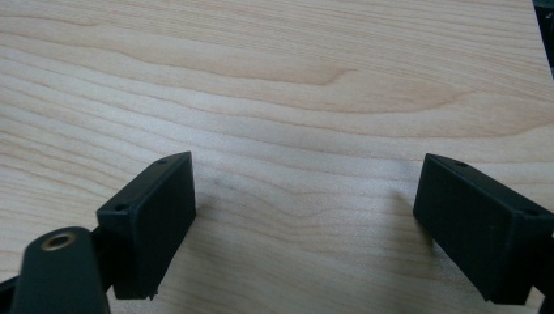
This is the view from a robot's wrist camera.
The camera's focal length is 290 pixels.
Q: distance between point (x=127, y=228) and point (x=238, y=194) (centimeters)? 5 cm.
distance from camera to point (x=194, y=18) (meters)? 0.15 m.
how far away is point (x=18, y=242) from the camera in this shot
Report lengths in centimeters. 10 cm.
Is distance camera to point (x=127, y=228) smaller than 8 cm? Yes.
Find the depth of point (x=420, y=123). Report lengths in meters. 0.12 m.
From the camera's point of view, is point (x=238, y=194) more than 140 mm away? No.
